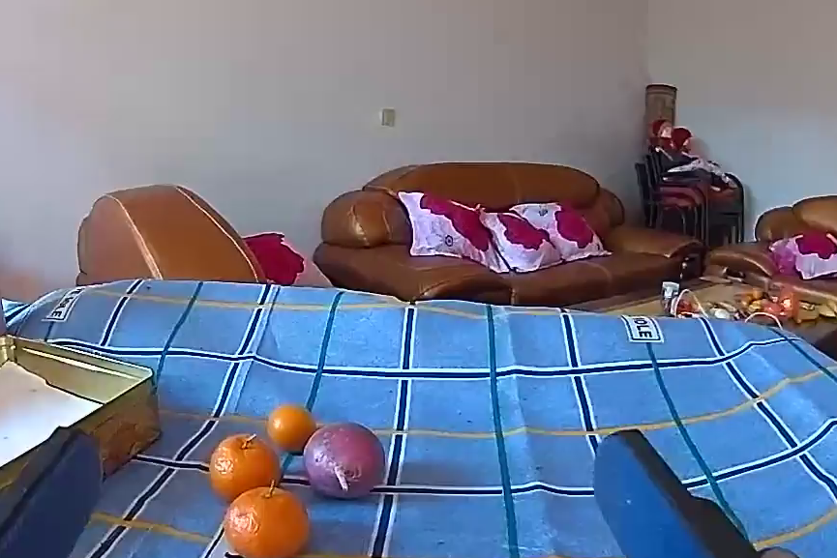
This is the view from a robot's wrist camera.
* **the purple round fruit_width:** 54 millimeters
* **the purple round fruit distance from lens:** 348 millimeters
